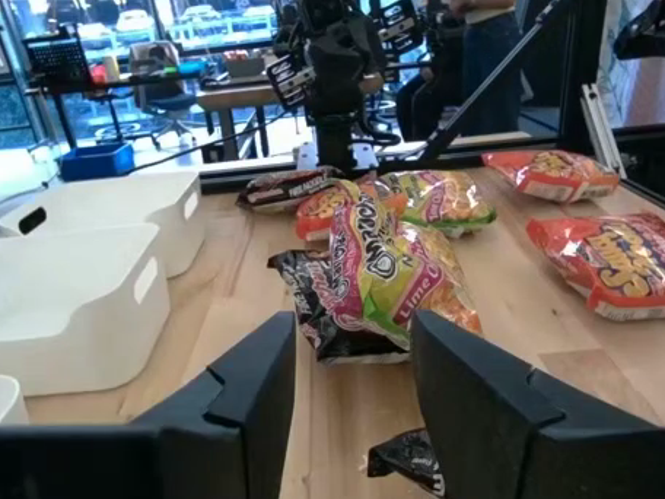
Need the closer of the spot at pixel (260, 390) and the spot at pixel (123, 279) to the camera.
The spot at pixel (260, 390).

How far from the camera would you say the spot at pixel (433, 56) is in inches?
78.4 inches.

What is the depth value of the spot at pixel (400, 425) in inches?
11.8 inches.

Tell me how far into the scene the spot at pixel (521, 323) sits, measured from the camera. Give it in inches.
15.2 inches.

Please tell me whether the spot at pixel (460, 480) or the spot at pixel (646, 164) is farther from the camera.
The spot at pixel (646, 164).

